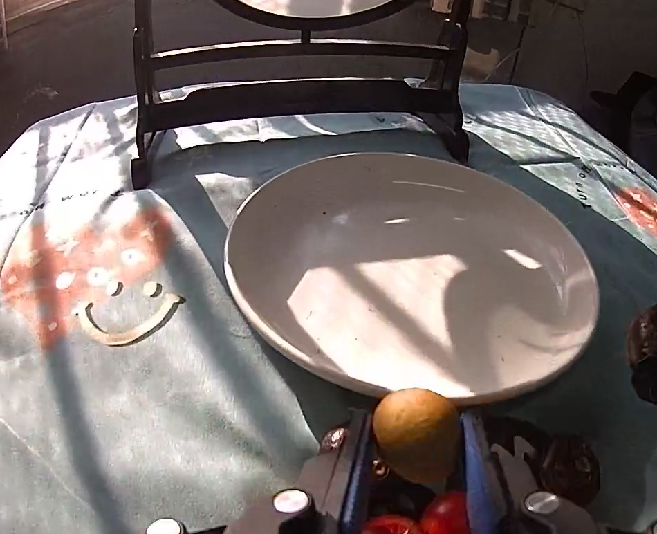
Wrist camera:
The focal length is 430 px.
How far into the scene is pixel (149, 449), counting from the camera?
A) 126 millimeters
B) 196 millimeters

B

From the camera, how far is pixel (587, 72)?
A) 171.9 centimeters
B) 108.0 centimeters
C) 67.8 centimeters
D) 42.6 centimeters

B

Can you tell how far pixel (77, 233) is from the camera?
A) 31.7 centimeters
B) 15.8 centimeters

A

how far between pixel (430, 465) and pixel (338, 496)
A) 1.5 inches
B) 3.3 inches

A

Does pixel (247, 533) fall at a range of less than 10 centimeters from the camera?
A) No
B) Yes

B

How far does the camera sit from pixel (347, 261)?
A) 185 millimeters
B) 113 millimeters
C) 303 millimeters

C

